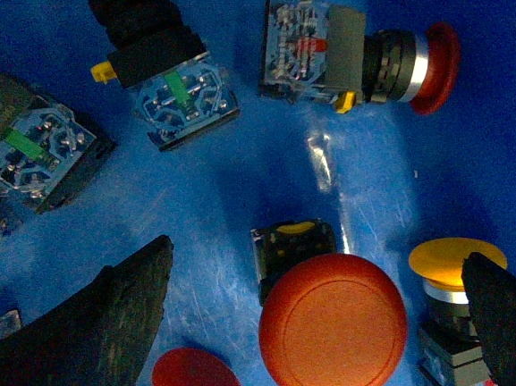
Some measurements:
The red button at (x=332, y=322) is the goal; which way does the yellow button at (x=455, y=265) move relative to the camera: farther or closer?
Closer.
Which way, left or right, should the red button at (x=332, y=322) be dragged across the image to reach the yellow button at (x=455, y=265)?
Right.
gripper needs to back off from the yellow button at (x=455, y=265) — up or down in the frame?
Up.
